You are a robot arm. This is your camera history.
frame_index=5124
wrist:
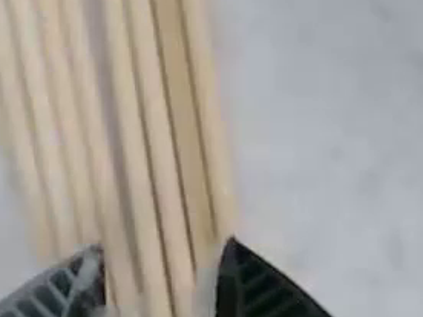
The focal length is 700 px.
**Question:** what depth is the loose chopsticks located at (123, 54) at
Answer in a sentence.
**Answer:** It's roughly 16.0 centimetres from the lens.

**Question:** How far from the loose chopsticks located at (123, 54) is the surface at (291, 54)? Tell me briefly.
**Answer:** Around 4.0 centimetres, point to point.

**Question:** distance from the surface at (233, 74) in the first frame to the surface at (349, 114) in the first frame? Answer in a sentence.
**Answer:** I'd say 2.9 centimetres.

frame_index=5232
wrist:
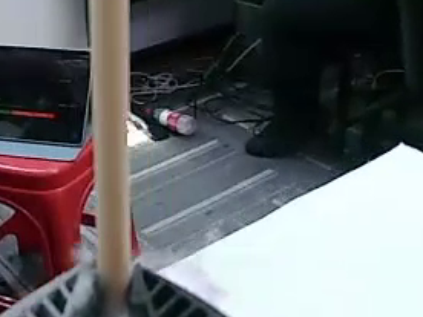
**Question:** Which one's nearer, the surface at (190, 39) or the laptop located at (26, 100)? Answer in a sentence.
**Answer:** The laptop located at (26, 100) is closer to the camera.

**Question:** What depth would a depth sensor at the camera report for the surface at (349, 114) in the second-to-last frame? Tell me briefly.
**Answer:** 17.0 centimetres.

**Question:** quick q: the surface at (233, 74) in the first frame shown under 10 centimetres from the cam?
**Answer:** Nope

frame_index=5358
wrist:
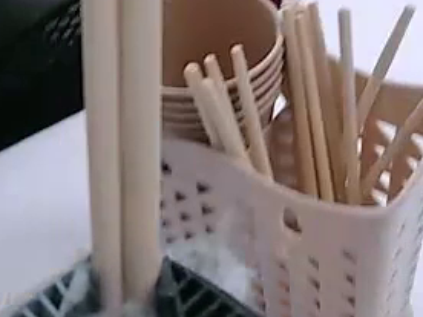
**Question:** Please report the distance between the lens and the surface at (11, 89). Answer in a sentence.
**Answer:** It's about 68.9 centimetres away.

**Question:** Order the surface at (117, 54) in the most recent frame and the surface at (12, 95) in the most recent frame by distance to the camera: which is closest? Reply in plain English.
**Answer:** The surface at (117, 54) in the most recent frame, it seems.

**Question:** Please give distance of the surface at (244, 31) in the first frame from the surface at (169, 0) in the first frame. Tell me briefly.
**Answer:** approx 2.0 centimetres

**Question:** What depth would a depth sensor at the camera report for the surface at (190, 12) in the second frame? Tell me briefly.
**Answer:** 243.1 centimetres, roughly.

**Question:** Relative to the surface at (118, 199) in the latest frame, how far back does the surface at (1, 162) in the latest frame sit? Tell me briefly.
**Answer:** Something like 36.7 centimetres.

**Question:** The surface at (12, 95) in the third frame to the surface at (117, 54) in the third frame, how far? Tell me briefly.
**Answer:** About 60.9 centimetres, straight-line.

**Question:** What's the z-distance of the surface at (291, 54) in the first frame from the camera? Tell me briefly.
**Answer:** Estimated at 16.7 centimetres.

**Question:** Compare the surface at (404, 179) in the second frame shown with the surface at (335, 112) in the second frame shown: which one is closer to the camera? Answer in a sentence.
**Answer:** The closer one is the surface at (404, 179) in the second frame shown.

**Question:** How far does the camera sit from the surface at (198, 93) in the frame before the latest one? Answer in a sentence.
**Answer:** The camera is 219.8 centimetres from the surface at (198, 93) in the frame before the latest one.

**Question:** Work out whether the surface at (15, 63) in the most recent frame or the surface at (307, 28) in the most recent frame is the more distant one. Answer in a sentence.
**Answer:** That's the surface at (15, 63) in the most recent frame.

